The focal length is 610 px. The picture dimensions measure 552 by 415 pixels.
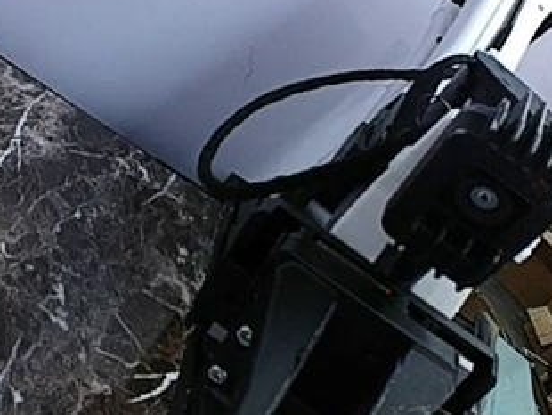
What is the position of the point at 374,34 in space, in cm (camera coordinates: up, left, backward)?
(19.0, -11.0, -65.2)

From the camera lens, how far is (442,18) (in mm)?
475

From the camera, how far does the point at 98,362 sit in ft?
1.357

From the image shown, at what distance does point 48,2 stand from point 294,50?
0.962ft

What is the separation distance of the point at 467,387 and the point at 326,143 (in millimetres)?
545

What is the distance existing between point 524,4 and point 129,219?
0.385m

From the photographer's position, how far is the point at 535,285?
11.476 ft

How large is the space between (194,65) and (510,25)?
1.288ft

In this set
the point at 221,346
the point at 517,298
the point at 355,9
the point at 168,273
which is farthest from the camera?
the point at 517,298

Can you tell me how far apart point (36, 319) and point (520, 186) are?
14.12 inches

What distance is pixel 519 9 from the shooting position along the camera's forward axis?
387 millimetres

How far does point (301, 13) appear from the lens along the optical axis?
2.115 ft

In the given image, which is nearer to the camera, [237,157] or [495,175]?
[495,175]

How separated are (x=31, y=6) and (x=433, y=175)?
25.27 inches

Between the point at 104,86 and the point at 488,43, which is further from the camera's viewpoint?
the point at 104,86

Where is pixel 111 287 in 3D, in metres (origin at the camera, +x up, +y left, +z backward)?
(-0.065, 0.132, -0.477)

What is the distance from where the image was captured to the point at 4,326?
0.382 meters

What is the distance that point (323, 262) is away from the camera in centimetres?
18.9

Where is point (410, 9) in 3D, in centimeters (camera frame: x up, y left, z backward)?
(21.5, -14.8, -63.5)

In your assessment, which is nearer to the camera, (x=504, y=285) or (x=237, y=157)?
(x=237, y=157)

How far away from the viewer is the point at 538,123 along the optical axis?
0.142 m

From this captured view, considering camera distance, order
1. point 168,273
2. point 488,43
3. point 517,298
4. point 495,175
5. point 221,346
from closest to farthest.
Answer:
point 495,175, point 221,346, point 488,43, point 168,273, point 517,298

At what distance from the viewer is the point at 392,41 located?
25.72 inches
